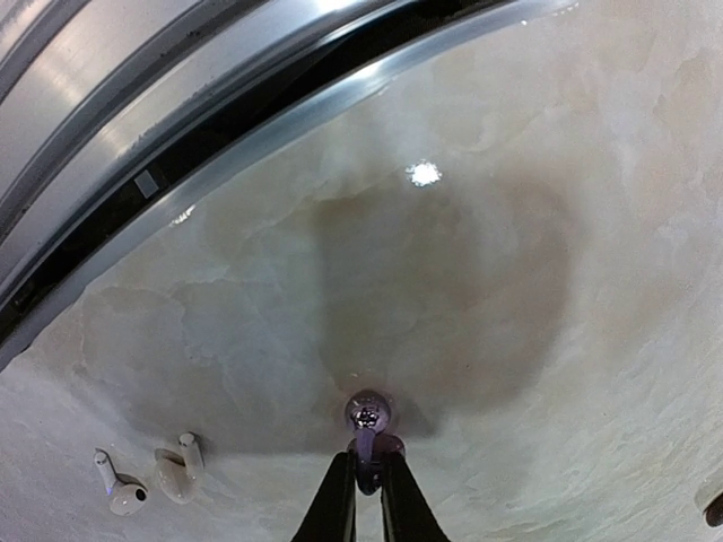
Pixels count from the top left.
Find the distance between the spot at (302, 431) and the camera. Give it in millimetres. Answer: 113 mm.
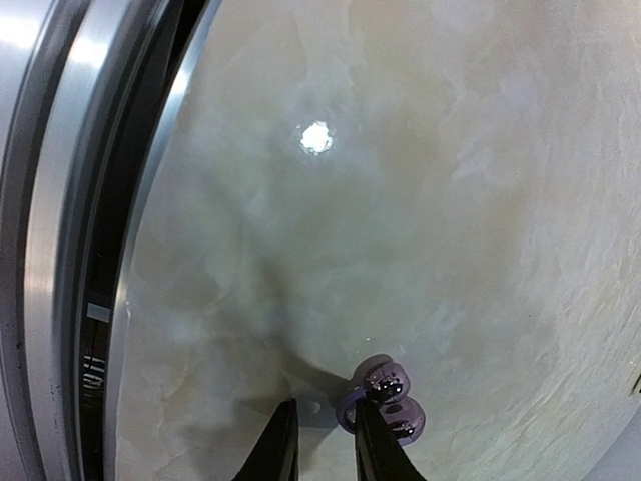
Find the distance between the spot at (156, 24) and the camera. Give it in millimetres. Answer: 53 mm.
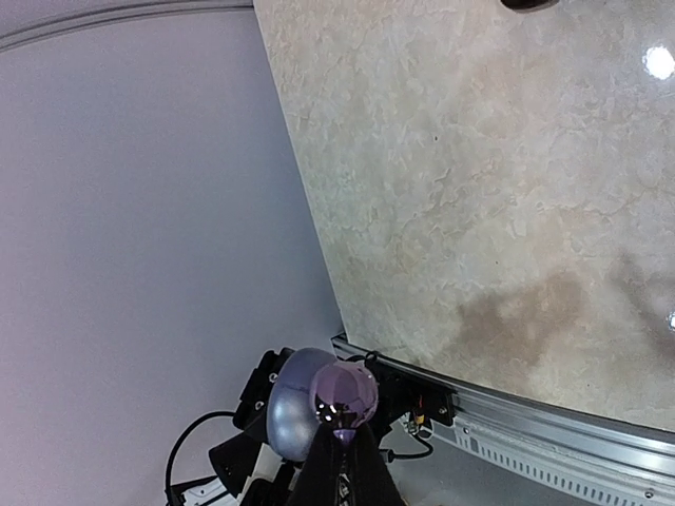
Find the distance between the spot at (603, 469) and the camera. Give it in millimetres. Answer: 271 mm.
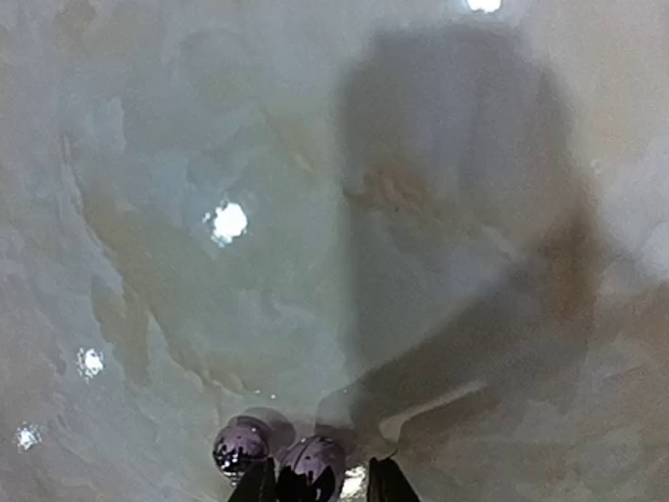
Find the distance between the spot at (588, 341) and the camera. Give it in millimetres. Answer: 84 mm.
